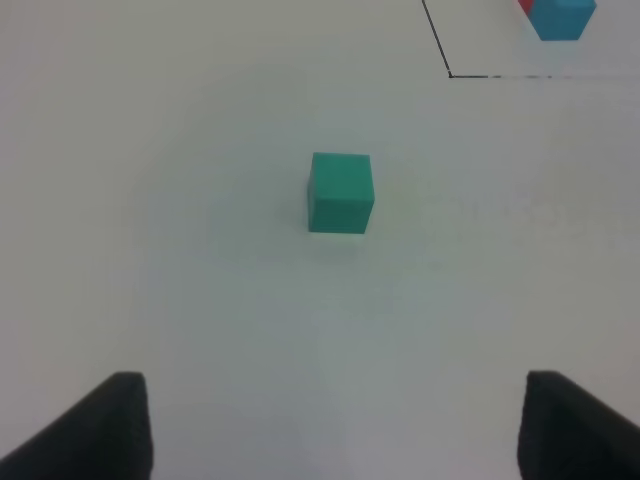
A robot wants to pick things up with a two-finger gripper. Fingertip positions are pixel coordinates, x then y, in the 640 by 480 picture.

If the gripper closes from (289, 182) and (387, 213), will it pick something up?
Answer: Yes

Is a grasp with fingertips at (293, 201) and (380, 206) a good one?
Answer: Yes

